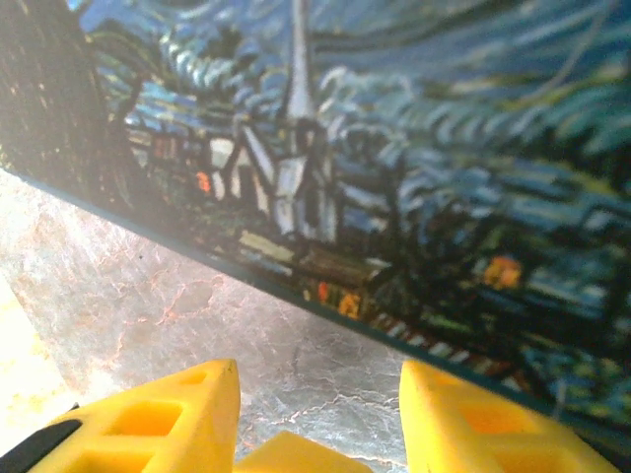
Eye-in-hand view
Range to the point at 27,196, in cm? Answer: About 30cm.
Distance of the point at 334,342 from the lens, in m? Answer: It's about 0.16m away.
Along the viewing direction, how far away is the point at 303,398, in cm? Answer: It's roughly 19cm from the lens.
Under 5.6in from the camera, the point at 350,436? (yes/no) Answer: no
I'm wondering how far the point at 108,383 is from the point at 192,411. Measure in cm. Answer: Straight line: 38cm.
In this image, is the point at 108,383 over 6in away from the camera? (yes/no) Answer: yes
